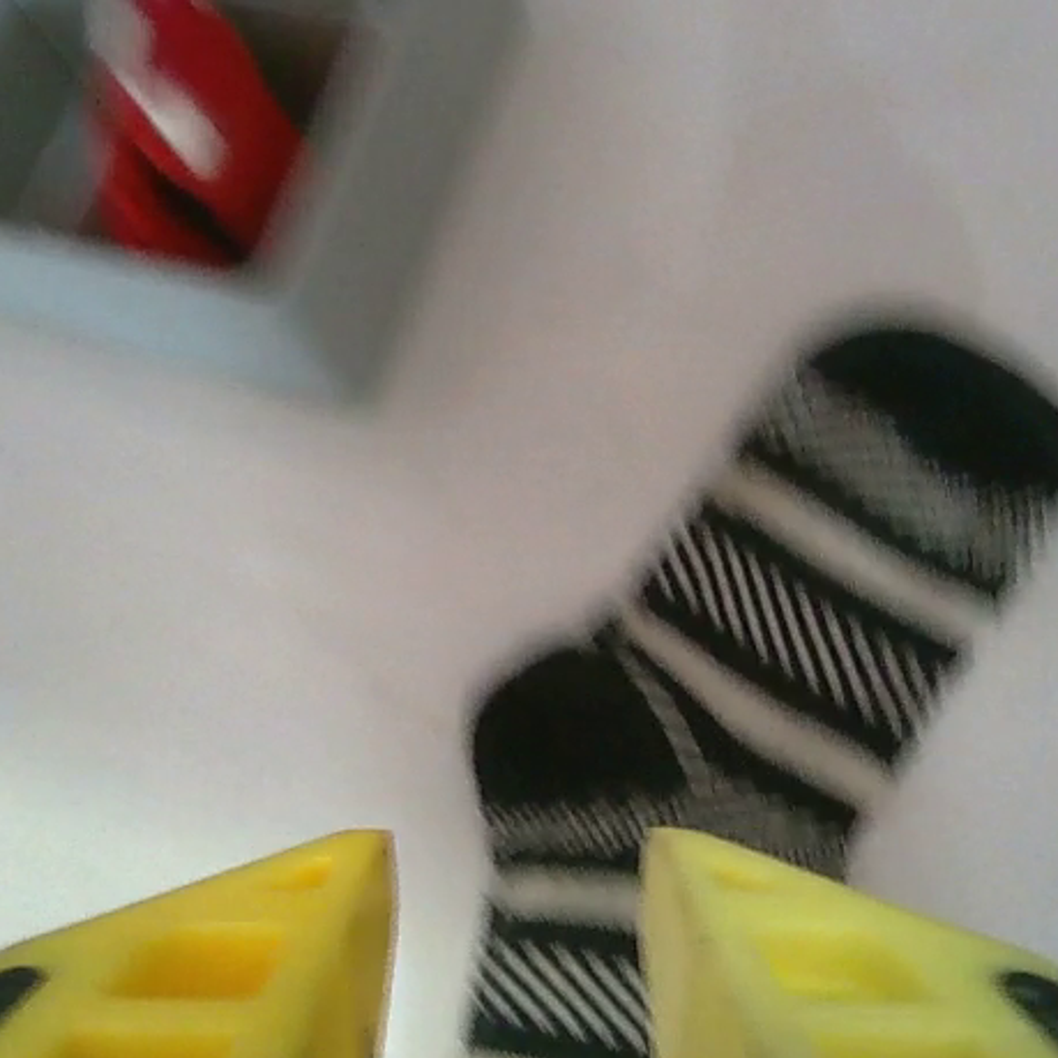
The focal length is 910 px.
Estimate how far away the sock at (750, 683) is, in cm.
22.8
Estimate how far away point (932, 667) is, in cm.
22.7
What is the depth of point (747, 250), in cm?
26.8
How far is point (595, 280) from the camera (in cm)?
27.3
